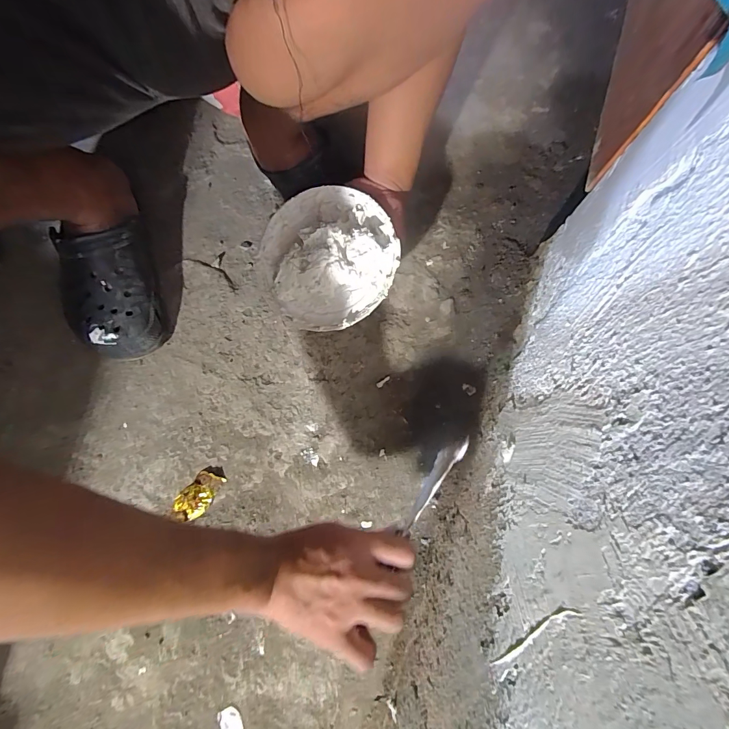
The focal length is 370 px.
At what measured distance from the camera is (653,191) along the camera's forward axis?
0.263 m

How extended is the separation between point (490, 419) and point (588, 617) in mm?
256

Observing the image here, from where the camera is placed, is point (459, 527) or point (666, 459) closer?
point (666, 459)

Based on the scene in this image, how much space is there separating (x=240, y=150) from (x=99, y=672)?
69.4cm

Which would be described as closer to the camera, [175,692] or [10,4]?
[10,4]

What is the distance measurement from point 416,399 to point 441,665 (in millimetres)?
273

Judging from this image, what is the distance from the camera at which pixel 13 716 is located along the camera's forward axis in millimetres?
404

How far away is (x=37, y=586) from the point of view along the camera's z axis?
0.635ft

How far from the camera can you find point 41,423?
47.3 cm

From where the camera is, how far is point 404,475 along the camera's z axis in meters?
0.467

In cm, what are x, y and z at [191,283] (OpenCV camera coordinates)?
(-24.1, -11.3, 52.1)

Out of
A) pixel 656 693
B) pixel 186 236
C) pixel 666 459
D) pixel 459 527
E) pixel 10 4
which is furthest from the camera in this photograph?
pixel 186 236

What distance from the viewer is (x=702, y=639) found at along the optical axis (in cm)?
13.3

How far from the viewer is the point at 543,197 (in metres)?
0.551

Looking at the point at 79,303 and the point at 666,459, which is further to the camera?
the point at 79,303

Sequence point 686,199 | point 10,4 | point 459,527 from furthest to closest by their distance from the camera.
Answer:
point 459,527 > point 10,4 > point 686,199

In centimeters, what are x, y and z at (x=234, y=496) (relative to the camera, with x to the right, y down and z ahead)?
(-16.0, 16.2, 46.0)

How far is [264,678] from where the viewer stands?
415mm

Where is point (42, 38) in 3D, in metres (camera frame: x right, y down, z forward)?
(-0.236, -0.239, 0.274)

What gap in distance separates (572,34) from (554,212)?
0.338 metres

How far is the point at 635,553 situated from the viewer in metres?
0.174

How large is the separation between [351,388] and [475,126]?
456mm

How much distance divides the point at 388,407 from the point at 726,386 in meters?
0.355
